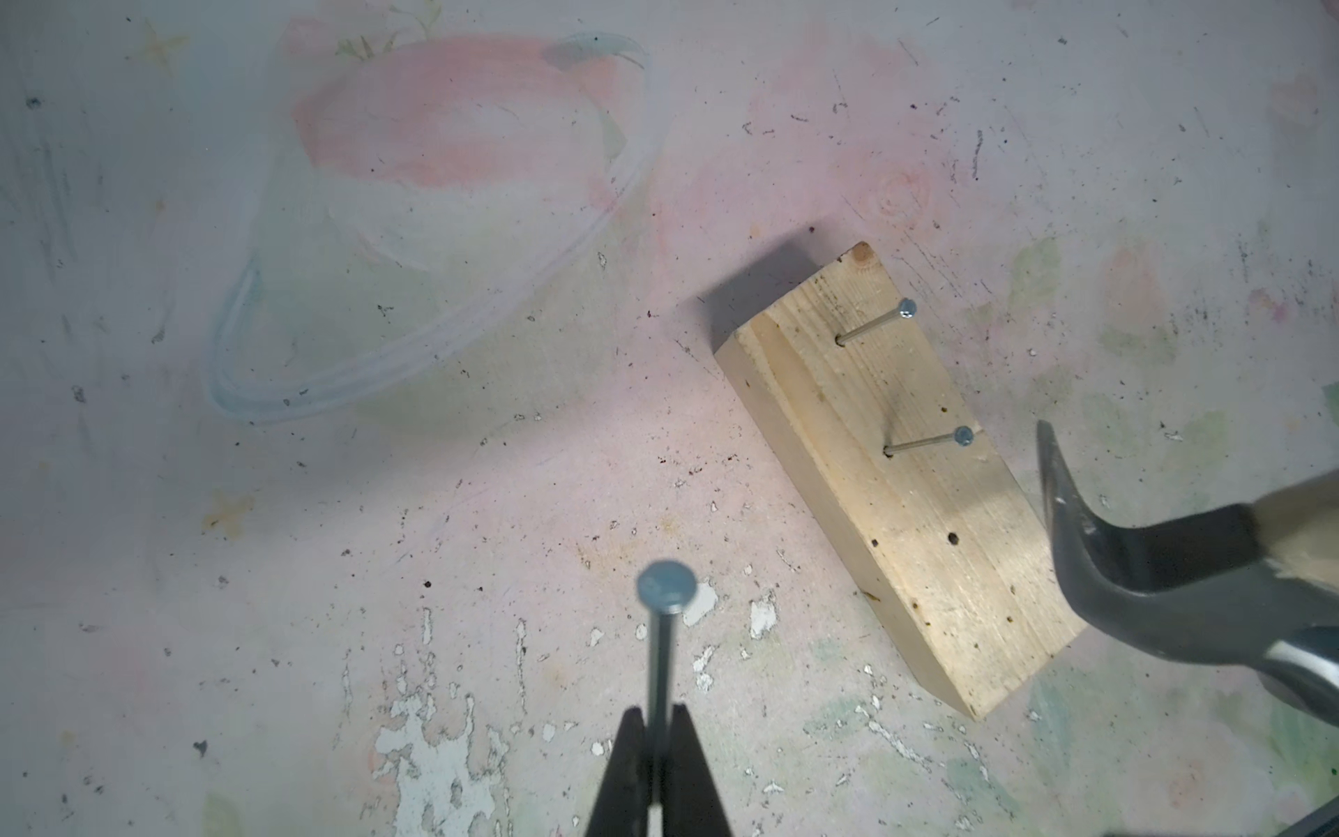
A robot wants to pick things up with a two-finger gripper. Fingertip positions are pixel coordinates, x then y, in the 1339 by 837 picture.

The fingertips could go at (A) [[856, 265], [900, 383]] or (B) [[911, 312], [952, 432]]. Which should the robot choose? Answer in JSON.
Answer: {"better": "A", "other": "slips"}

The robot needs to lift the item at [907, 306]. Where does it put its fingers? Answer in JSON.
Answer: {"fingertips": [[858, 295], [879, 358]]}

